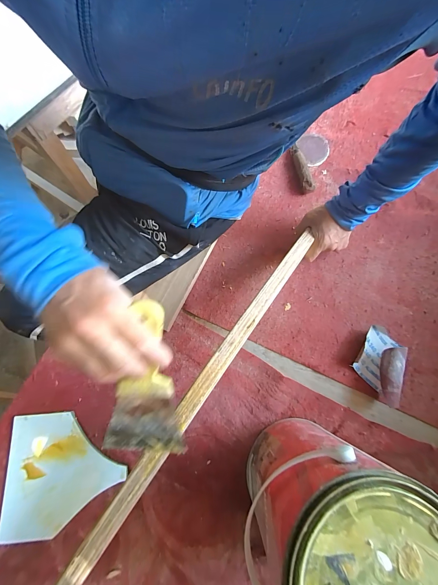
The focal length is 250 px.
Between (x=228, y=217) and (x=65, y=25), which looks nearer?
(x=65, y=25)

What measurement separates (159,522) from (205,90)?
1.899 ft

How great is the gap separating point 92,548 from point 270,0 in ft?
1.683

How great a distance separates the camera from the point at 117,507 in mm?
311

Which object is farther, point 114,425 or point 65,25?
point 114,425

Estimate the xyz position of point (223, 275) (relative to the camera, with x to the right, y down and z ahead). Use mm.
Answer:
(10, -36, 536)

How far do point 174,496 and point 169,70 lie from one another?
56.1 centimetres

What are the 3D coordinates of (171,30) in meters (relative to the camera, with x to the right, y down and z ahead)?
(-0.025, -0.135, 0.131)

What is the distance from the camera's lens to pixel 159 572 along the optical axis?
1.316ft

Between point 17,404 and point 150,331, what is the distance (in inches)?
15.66

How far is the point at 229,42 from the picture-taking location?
0.448ft

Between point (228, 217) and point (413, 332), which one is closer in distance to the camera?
point (228, 217)

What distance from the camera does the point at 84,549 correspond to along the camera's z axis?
30.6 centimetres

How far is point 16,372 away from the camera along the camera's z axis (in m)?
1.152

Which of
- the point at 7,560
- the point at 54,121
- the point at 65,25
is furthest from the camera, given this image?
the point at 54,121

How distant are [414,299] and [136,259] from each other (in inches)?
22.13

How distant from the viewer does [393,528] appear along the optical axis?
0.224 m

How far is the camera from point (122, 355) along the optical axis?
22.8 cm

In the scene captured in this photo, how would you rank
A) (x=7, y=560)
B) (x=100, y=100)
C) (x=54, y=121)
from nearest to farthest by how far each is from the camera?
(x=100, y=100)
(x=7, y=560)
(x=54, y=121)

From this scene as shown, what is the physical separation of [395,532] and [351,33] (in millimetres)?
368

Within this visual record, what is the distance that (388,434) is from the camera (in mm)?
443

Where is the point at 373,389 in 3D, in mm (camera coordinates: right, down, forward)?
(292, 183, 483)

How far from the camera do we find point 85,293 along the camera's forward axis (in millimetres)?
225
